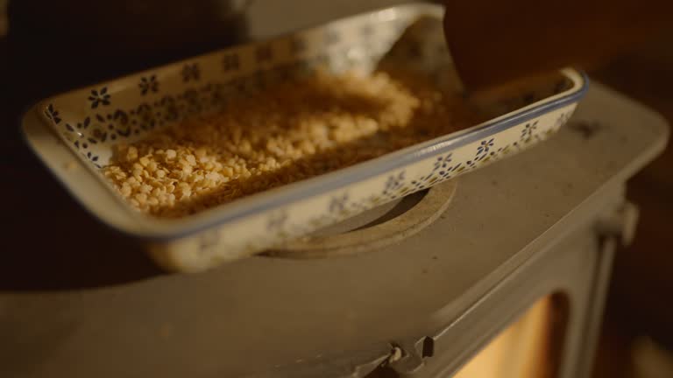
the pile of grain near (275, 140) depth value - 0.514 metres
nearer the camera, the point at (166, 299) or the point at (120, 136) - The point at (166, 299)
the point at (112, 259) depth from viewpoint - 0.459 metres
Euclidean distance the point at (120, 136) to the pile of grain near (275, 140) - 0.087 metres
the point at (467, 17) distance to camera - 0.484 metres
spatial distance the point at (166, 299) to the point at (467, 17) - 0.217 metres
